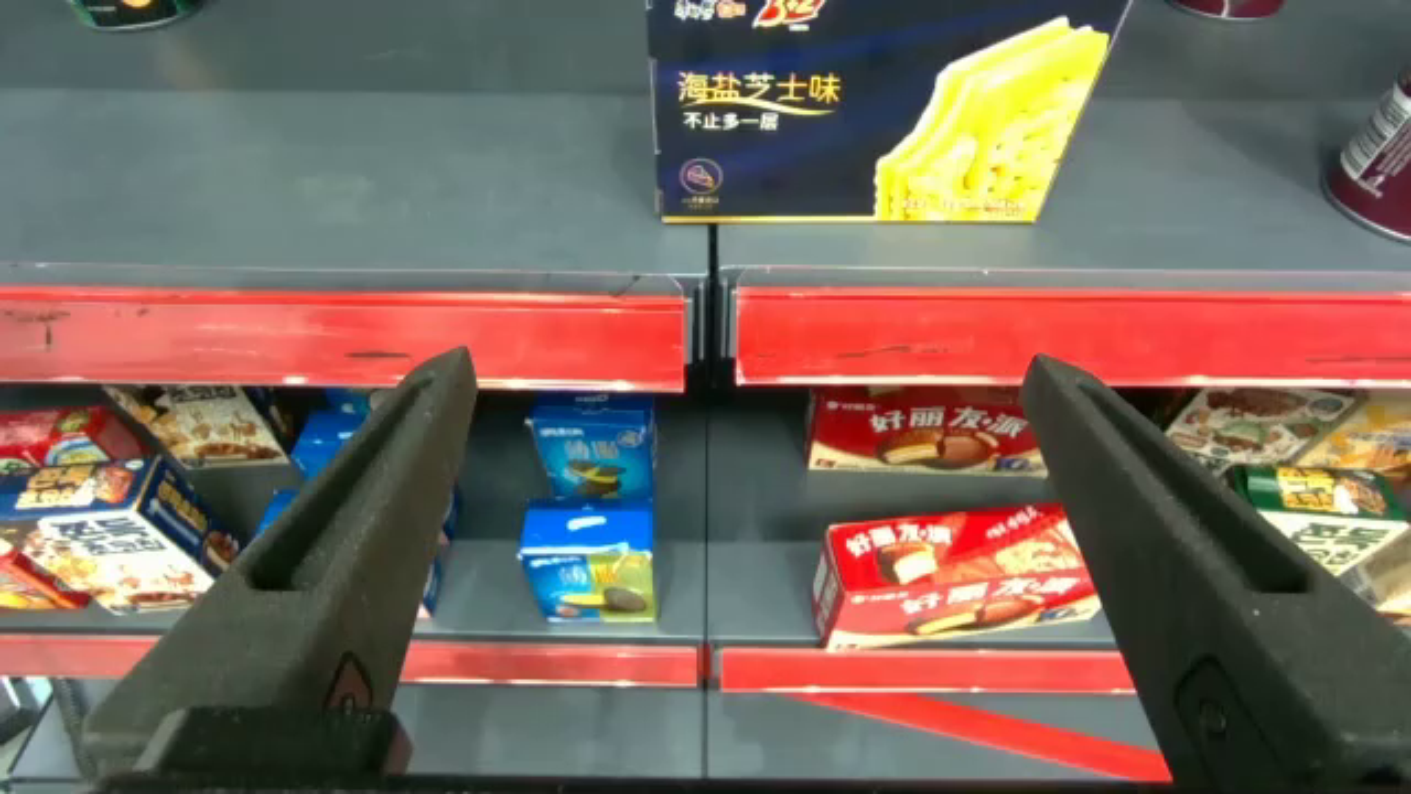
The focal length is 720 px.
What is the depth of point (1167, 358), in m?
0.275
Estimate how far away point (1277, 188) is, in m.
0.300
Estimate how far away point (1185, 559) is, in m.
0.082
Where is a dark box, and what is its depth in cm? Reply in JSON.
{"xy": [885, 111], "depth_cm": 25.0}
